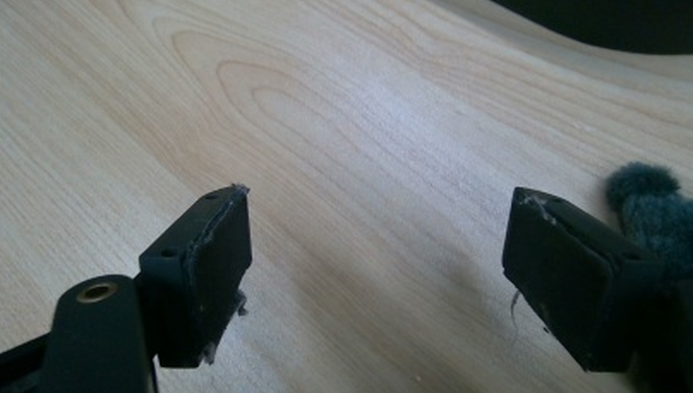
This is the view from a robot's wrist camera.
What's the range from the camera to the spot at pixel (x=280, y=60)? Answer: It's about 155 mm away.
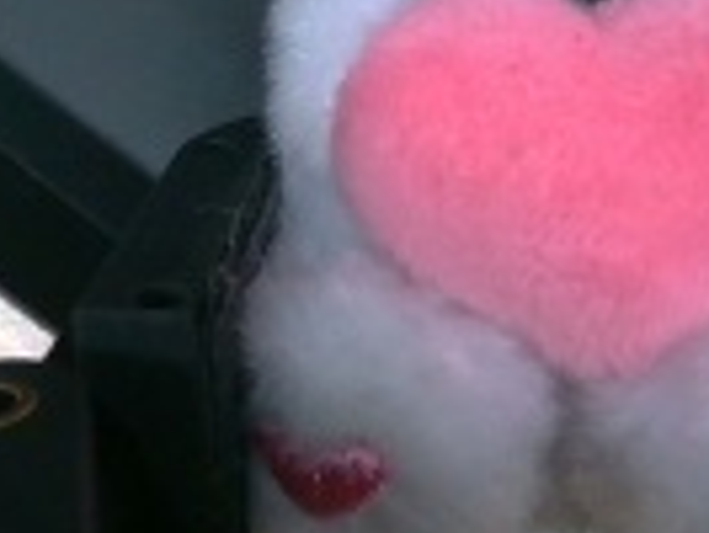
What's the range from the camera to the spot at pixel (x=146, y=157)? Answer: It's about 134 mm away.
